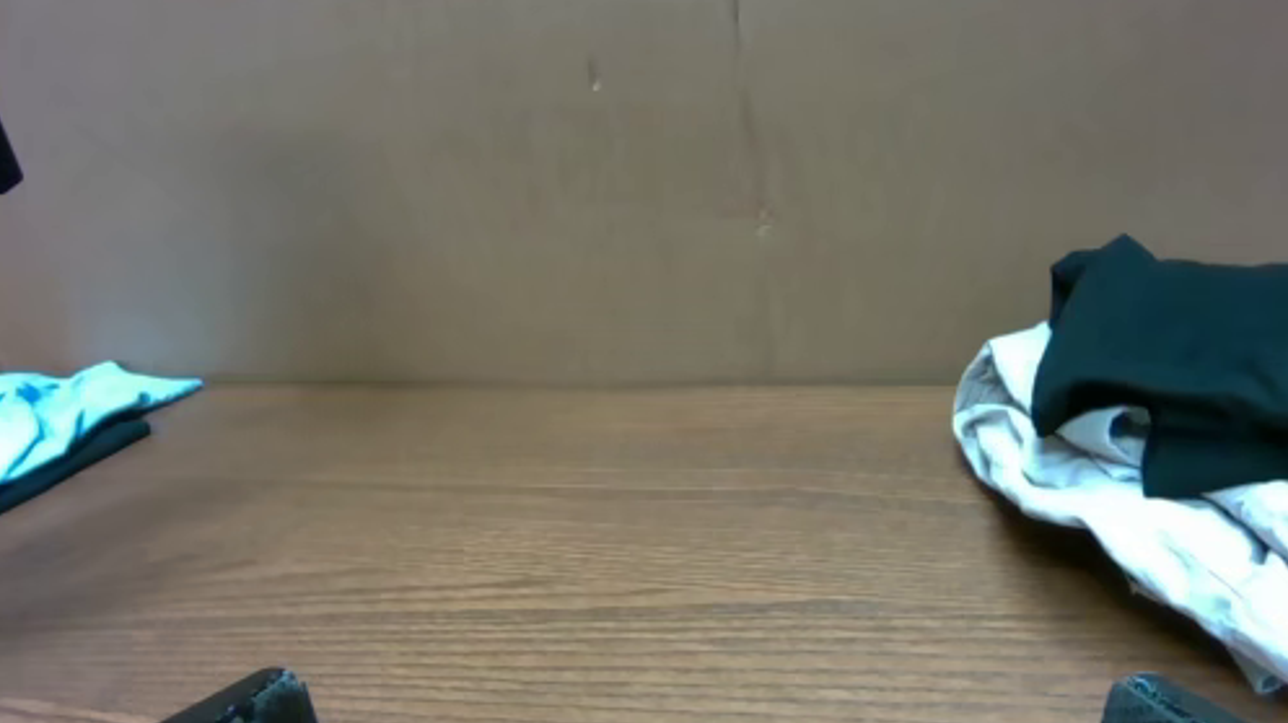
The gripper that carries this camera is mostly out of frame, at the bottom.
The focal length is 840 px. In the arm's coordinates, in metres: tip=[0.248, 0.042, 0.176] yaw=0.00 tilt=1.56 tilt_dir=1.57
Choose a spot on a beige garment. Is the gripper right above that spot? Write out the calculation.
Beige garment: pixel (1286, 555)
Where the gripper would land: below the picture
Error right in the picture ~ 0.207 m
Error up in the picture ~ 0.192 m
Picture right, in the arm's axes = (cos(yaw), sin(yaw)) = (cos(0.00), sin(0.00)) = (1.000, 0.000)
Picture up, in the arm's axes = (-sin(yaw), cos(yaw)) = (0.000, 1.000)
Move = error right * picture right + error up * picture up = 0.207 * (1.000, 0.000) + 0.192 * (0.000, 1.000) = (0.207, 0.192) m
Goal = tip + move = (0.248, 0.042) + (0.207, 0.192) = (0.455, 0.234) m
Length of the move = sqrt(0.207**2 + 0.192**2) = 0.282 m
Lined up (within 0.02 m)? 0.282 >= 0.02, so no
